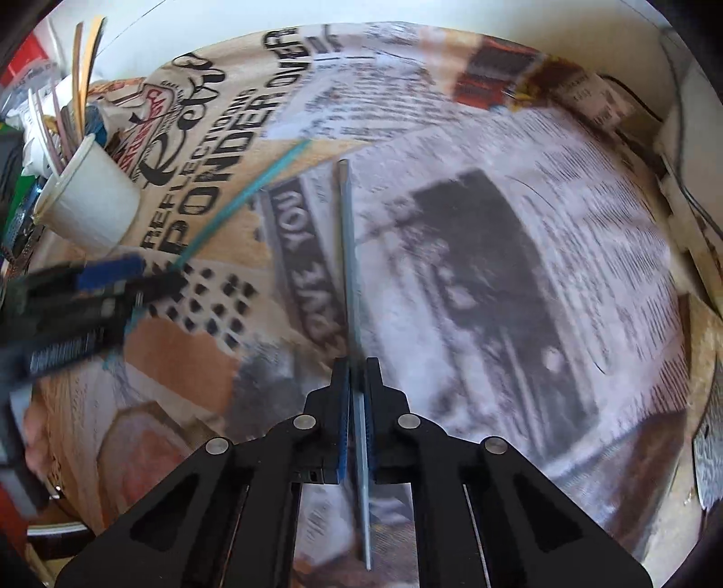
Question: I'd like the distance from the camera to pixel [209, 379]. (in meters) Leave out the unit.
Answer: 0.135

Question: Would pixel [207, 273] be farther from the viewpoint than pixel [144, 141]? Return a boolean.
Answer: False

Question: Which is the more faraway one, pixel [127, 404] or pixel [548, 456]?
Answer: pixel [127, 404]

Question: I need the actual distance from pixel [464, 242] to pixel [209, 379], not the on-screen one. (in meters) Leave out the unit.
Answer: 0.157

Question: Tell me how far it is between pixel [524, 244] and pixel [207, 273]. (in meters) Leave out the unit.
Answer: 0.189

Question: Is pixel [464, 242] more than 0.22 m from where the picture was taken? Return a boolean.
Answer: False

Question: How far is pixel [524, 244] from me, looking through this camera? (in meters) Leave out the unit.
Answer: 0.134

